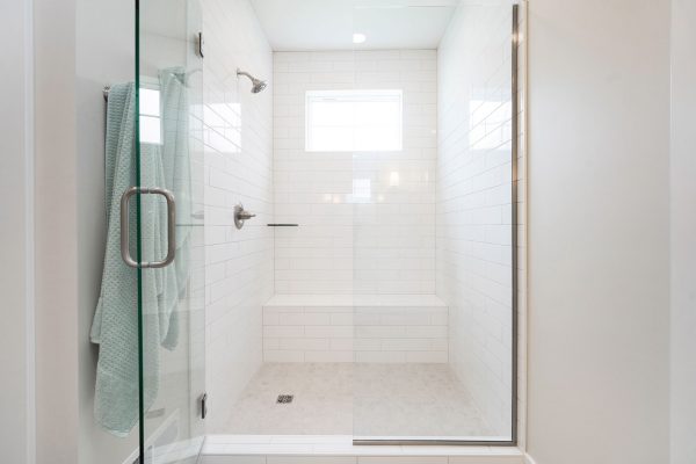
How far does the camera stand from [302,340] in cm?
246

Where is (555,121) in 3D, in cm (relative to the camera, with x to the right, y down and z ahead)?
(71, -38, 123)

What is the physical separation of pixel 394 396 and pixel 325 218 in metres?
1.63

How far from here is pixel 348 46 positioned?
288cm

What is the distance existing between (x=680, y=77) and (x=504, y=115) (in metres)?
0.82

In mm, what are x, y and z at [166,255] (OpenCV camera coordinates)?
(-522, 68, 1028)

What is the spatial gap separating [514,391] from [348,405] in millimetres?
827

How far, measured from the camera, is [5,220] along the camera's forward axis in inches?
38.4

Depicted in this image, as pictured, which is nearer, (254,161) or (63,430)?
(63,430)

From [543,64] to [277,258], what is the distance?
227 centimetres

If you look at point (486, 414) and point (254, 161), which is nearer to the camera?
point (486, 414)

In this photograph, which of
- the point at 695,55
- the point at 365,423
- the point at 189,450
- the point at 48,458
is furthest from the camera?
the point at 365,423

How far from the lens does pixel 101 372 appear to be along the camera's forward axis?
3.37 feet

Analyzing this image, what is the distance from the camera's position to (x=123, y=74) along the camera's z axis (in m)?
1.20

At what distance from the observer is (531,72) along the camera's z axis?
4.54 feet

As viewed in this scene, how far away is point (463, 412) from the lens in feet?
5.38

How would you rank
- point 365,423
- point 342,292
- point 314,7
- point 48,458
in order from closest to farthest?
1. point 48,458
2. point 365,423
3. point 314,7
4. point 342,292

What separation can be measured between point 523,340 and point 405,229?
69 cm

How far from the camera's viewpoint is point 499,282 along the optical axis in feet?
5.21

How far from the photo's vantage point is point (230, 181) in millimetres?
1979

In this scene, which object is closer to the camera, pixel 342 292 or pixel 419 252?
pixel 419 252

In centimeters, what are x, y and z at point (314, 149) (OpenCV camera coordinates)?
(-27, -68, 293)

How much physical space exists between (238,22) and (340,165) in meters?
1.24
